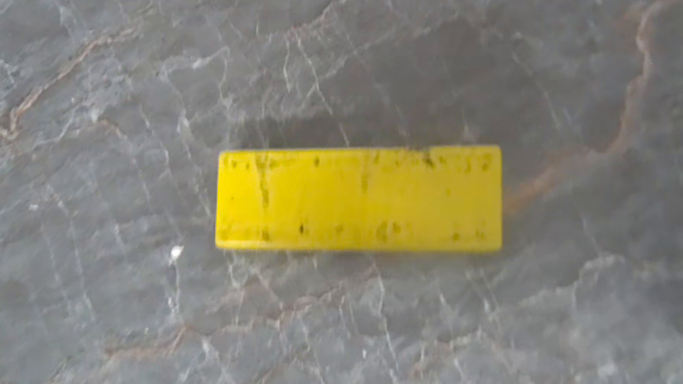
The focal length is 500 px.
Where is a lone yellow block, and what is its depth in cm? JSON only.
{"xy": [359, 199], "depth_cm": 15.6}
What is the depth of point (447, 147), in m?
0.169
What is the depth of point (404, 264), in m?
0.167
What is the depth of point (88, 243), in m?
0.182
